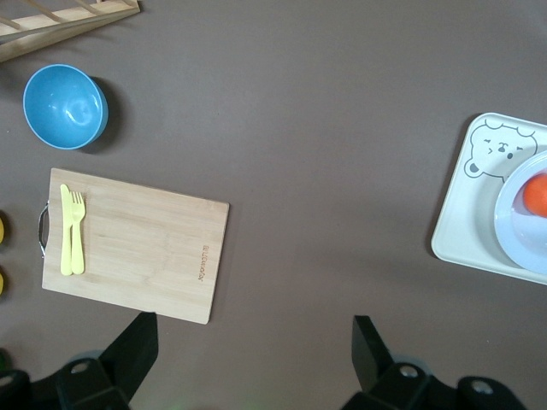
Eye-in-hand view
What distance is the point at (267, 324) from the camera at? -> The depth is 642 millimeters.
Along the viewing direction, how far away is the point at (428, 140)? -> I'd estimate 577 millimeters.
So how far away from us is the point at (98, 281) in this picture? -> Roughly 631 millimeters.
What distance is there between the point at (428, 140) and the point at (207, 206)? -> Roughly 408 millimeters.
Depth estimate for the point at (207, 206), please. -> Its depth is about 597 millimeters.
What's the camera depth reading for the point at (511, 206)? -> That's 582 millimeters.
